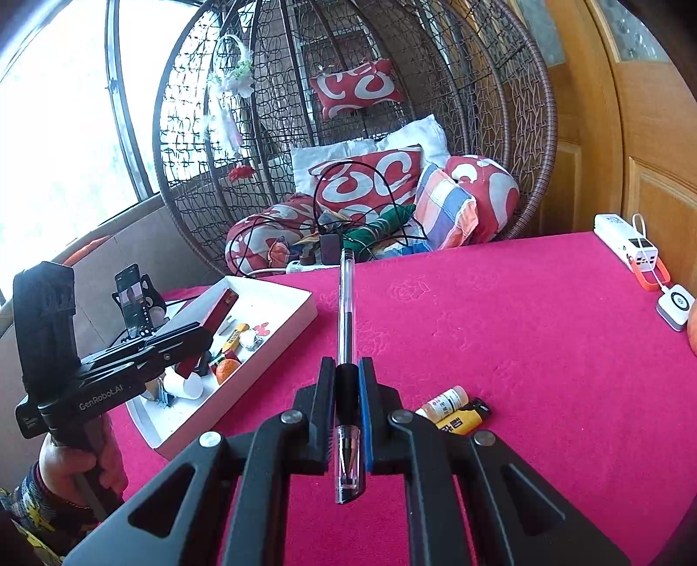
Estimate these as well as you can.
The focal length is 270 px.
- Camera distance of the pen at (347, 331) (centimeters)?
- 13.6cm
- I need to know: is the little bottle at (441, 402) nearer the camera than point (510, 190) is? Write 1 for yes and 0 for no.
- 1
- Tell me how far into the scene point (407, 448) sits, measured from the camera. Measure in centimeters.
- 6.7cm
